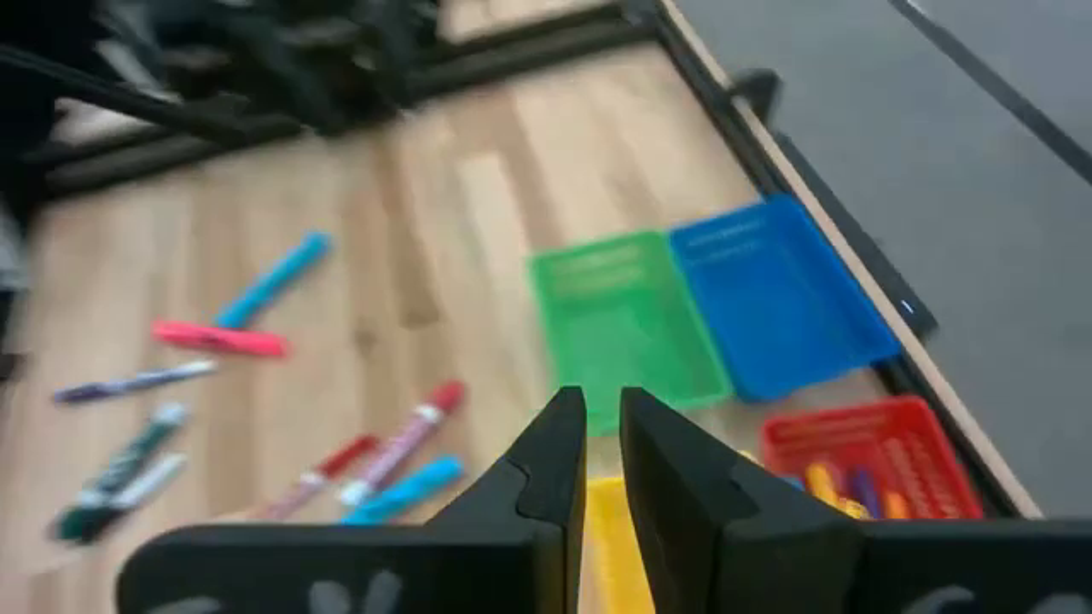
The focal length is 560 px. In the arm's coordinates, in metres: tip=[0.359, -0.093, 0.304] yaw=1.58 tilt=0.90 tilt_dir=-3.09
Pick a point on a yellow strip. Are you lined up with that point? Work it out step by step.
Yellow strip: at (601, 546)
Where the gripper would land if it went straight down: (591, 574)
Offset right in the picture ≈ 0.007 m
Offset up in the picture ≈ 0.014 m
Picture right, in the arm's axes = (cos(yaw), sin(yaw)) = (cos(1.58), sin(1.58)) = (-0.009, 1.000)
Picture up, in the arm's axes = (-sin(yaw), cos(yaw)) = (-1.000, -0.009)
Move = offset right × picture right + offset up × picture up = 0.007 × (-0.009, 1.000) + 0.014 × (-1.000, -0.009) = (-0.014, 0.007) m
New position = tip + move = (0.359, -0.093) + (-0.014, 0.007) = (0.345, -0.086) m
Length of the move = √((-0.014)² + 0.007²) = 0.016 m
Lined up (within 0.02 m)? 0.016 < 0.02, so yes
